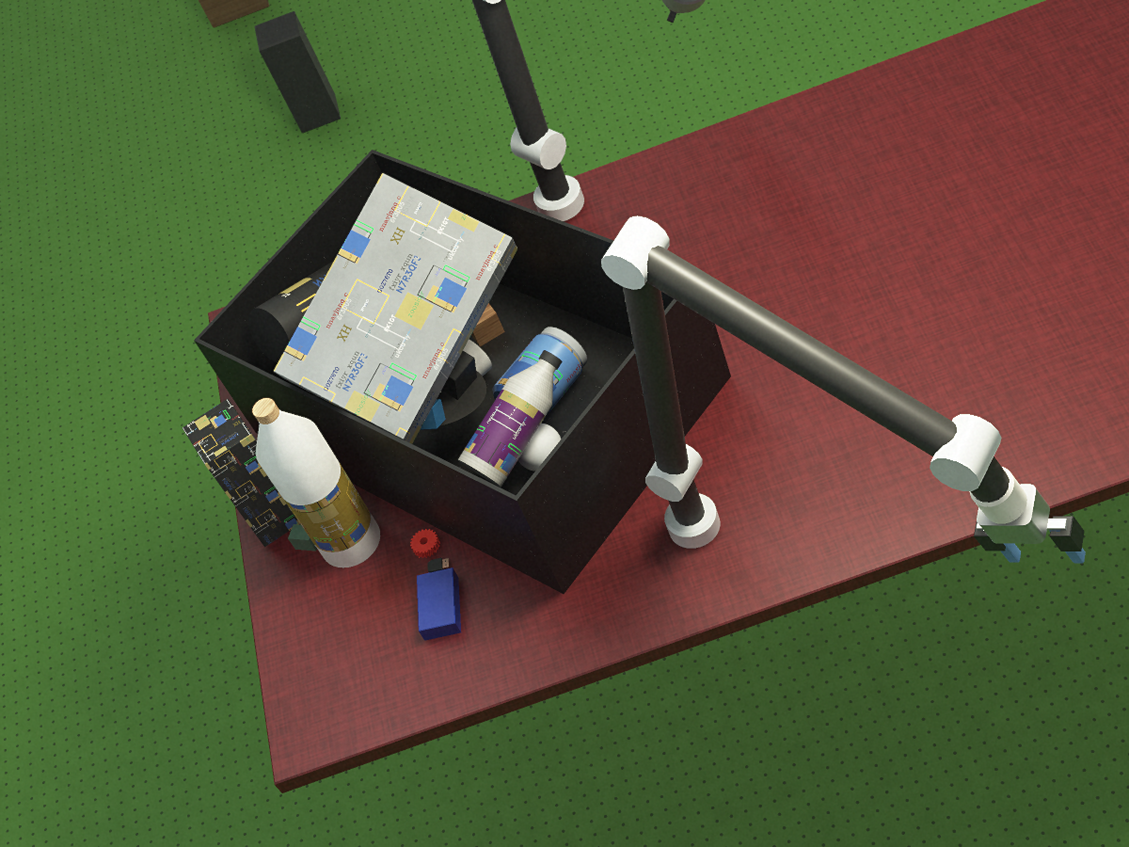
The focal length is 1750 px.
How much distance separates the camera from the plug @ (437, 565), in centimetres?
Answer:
238 cm
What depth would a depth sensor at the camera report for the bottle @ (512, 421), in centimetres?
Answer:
233 cm
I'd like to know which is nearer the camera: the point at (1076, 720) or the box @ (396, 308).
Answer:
the box @ (396, 308)
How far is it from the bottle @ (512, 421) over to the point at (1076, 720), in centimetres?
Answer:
124 cm
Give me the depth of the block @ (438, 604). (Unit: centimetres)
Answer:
231 cm
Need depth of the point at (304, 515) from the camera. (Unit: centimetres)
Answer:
233 cm
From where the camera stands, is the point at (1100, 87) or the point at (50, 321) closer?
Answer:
the point at (1100, 87)
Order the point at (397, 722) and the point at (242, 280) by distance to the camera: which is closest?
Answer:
the point at (397, 722)
